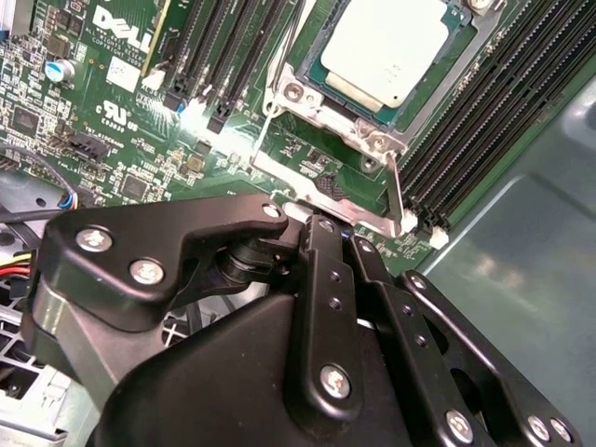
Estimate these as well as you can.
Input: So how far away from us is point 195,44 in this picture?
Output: 0.157 metres.
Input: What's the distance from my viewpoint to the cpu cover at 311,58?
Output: 0.160 metres.
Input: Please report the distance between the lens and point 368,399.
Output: 0.073 metres.
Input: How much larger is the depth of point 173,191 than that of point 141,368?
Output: 0.137 metres.
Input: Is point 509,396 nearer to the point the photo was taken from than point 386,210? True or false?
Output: True.
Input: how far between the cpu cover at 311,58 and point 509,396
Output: 0.141 metres.
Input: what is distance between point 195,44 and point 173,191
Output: 0.076 metres.
